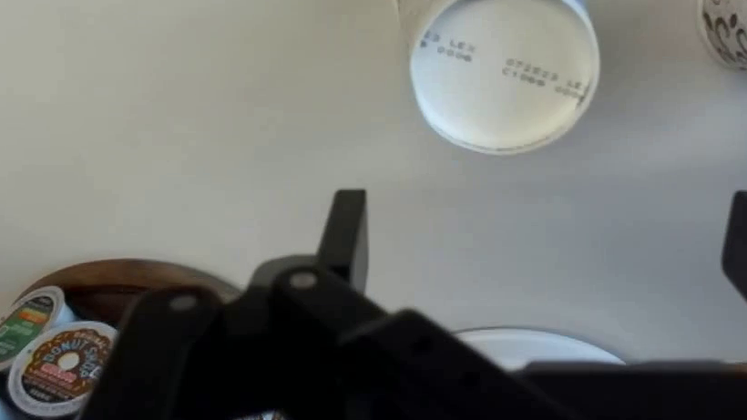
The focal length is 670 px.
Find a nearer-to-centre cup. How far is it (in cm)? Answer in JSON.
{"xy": [503, 71], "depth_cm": 21.1}
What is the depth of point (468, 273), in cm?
39.2
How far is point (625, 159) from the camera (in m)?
0.355
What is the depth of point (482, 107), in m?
0.216
